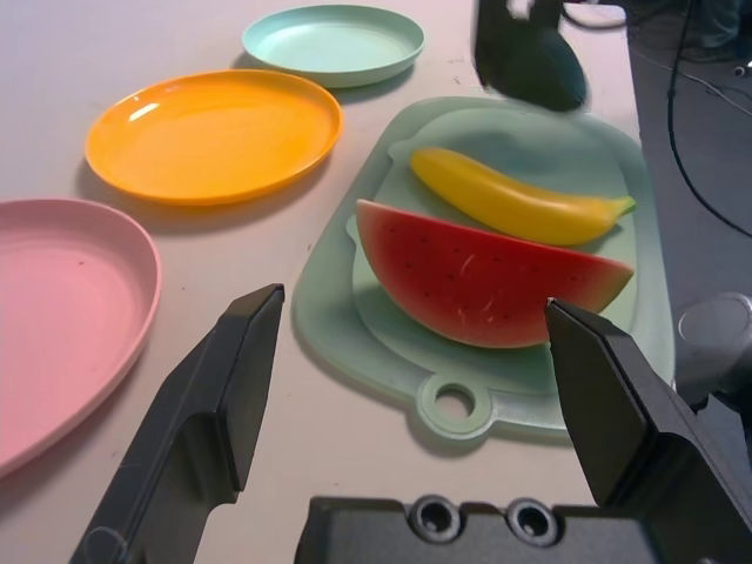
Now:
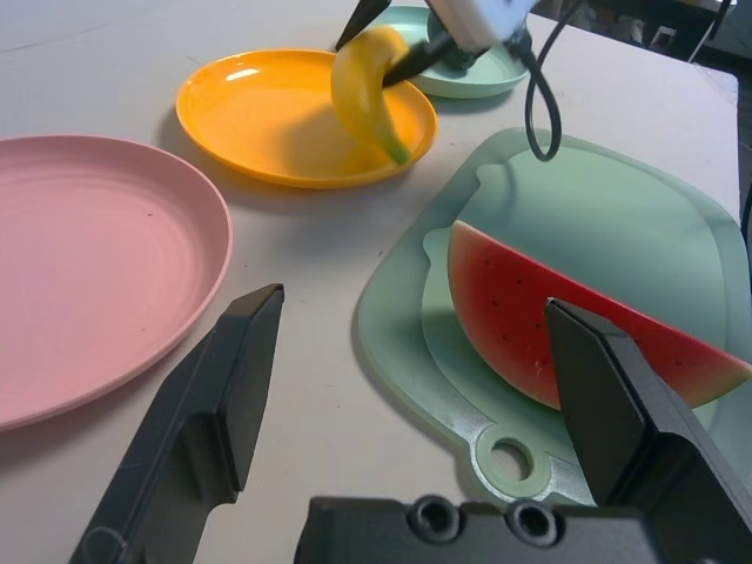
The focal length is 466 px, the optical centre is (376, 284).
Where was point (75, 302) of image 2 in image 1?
[23, 361]
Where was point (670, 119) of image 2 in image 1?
hidden
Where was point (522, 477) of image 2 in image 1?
[467, 414]
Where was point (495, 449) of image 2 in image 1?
[439, 397]
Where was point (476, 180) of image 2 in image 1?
[389, 159]
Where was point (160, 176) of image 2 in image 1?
[82, 225]
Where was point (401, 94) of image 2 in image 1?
[303, 94]
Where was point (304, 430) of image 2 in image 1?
[263, 423]
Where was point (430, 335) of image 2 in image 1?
[365, 310]
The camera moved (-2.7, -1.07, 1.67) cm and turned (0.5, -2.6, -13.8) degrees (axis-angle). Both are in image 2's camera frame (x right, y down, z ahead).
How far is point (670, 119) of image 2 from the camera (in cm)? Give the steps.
Same point in image 1: hidden, so can't triangulate
Depth: about 49.8 cm
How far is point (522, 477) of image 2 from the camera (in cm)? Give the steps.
Same point in image 1: (467, 414)
Lens distortion: small
Corrected for the turn = (467, 414) rotated by (-0.5, 2.6, 13.8) degrees = (455, 440)
Shift in x = 455 - 522 = -67 px
Pixels from centre = 455 - 376 = 79 px
Depth = (focal length * move right - pixels from centre * move ahead) / shift = (466 * (-2.7) - 79 * 1.67) / (-67) = (-1258.2 - 131.93) / (-67) = -1390.13 / (-67) = 20.7 cm
